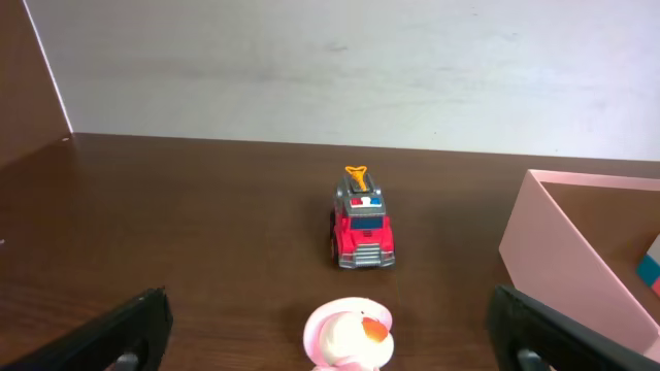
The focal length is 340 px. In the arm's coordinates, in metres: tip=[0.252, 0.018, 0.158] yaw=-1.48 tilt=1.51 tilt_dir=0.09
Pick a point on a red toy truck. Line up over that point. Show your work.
Red toy truck: pixel (363, 241)
Going straight down, the gripper lands: below the image
Gap right in the image ≈ 0.036 m
Gap up in the image ≈ 0.198 m
Image right, in the arm's axes = (cos(yaw), sin(yaw)) = (cos(-1.48), sin(-1.48)) = (0.091, -0.996)
Image up, in the arm's axes = (-sin(yaw), cos(yaw)) = (0.996, 0.091)
Move = gap right * image right + gap up * image up = 0.036 * (0.091, -0.996) + 0.198 * (0.996, 0.091) = (0.200, -0.018) m
New position = tip + move = (0.252, 0.018) + (0.200, -0.018) = (0.452, 0.000) m
Length of the move = sqrt(0.200^2 + (-0.018)^2) = 0.201 m
Lined up before the move (within 0.02 m)? 0.201 >= 0.02, so no
